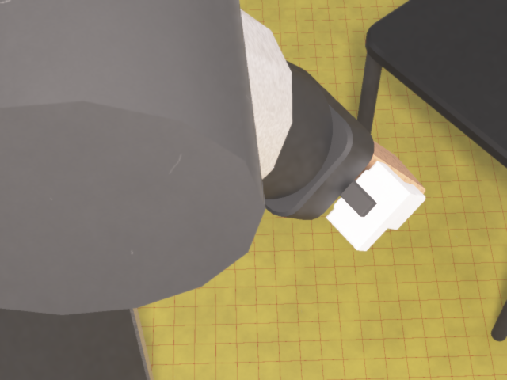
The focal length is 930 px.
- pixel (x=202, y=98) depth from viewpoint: 22.0 cm
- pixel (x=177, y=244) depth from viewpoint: 25.2 cm
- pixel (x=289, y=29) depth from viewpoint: 208.9 cm
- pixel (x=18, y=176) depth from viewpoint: 21.9 cm
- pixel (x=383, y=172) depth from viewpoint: 40.3 cm
